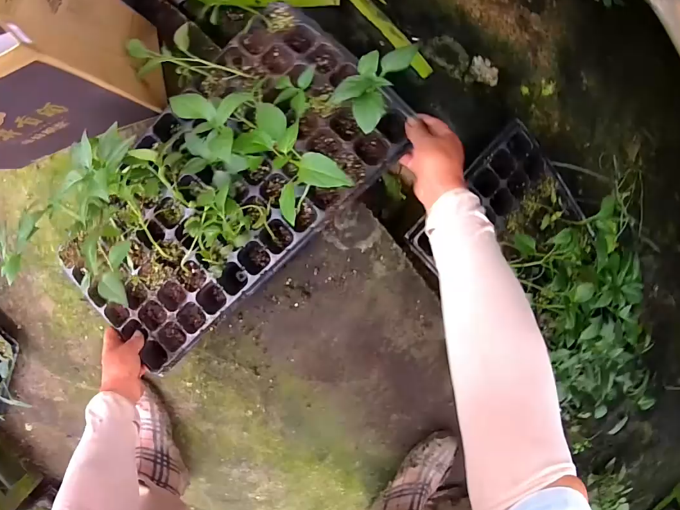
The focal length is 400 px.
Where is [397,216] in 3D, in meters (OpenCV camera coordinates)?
(0.096, -0.064, 0.654)

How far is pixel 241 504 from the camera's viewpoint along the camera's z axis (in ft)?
2.19

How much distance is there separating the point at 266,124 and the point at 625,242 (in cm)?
77.4

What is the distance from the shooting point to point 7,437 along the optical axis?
614mm

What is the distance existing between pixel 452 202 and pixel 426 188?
0.163 ft

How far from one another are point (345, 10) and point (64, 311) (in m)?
0.71

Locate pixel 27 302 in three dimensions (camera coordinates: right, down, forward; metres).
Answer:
(-0.585, 0.078, 0.572)

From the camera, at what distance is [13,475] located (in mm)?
620

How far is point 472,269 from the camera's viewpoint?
344mm

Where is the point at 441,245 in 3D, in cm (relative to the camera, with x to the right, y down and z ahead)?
(10.2, -1.1, 38.9)

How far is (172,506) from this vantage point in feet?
1.46

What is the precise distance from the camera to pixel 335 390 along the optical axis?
2.027 ft

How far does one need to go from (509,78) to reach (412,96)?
0.658 feet

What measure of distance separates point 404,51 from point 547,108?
1.387 feet

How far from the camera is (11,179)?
52.4cm

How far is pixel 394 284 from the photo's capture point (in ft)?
1.94

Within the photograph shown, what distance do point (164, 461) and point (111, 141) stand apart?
1.716 feet

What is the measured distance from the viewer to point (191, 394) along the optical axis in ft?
2.01
